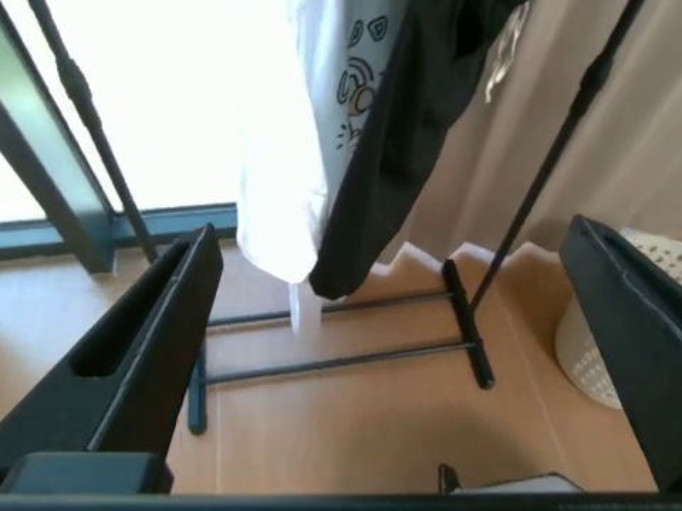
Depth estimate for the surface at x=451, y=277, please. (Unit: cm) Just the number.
139

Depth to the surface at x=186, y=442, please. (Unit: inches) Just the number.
46

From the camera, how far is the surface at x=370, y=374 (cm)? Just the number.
127

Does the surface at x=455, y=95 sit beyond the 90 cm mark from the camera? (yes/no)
No.

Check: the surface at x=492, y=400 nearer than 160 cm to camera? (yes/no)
Yes.

